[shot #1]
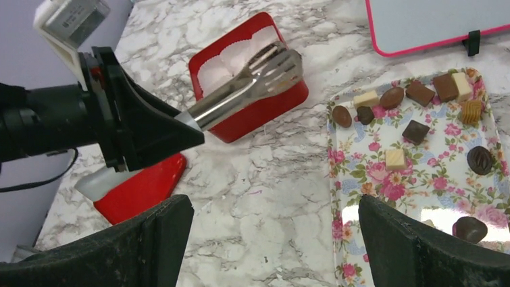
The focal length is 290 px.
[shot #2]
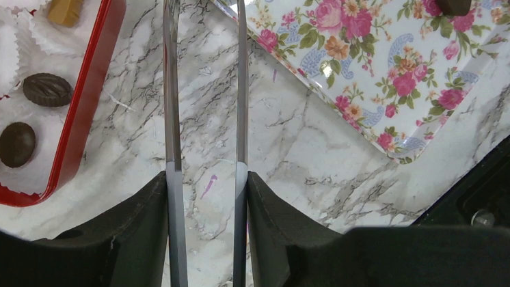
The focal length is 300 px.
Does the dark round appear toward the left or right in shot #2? left
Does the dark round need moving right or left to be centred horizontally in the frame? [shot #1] left
